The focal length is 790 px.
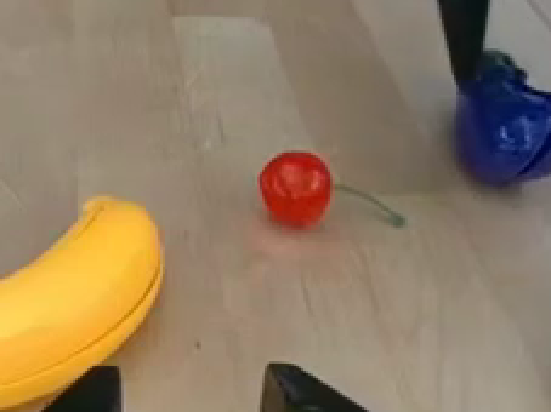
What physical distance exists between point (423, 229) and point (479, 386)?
0.225 ft

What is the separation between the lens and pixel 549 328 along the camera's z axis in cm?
27.5

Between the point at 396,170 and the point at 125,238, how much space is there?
13.4 centimetres

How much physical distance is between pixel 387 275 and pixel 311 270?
0.085 ft

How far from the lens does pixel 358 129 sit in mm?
340

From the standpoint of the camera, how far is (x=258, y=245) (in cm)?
27.8

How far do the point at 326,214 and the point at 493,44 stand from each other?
0.535 ft

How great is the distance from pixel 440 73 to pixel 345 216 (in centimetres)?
11.7

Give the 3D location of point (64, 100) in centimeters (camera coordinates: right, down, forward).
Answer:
(-8.8, -4.4, 32.2)

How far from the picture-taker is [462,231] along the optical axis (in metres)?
0.303

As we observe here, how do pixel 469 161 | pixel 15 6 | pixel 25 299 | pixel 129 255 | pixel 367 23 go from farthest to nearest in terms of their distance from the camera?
pixel 367 23 > pixel 15 6 > pixel 469 161 > pixel 129 255 > pixel 25 299

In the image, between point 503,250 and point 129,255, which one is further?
point 503,250

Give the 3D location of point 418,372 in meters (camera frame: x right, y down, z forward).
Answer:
(0.042, 0.051, 0.250)

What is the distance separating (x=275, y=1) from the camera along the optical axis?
1.352 feet

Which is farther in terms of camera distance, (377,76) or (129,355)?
(377,76)

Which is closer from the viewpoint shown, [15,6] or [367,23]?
[15,6]

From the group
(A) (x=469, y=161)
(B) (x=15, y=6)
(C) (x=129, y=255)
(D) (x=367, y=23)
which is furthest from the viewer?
(D) (x=367, y=23)

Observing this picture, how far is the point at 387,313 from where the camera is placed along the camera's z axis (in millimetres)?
266

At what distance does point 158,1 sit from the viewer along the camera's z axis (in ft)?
1.296

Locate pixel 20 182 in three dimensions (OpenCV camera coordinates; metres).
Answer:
(-0.093, -0.009, 0.280)

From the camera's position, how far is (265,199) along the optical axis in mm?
282

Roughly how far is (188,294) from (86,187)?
0.062 m

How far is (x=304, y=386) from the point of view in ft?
0.326
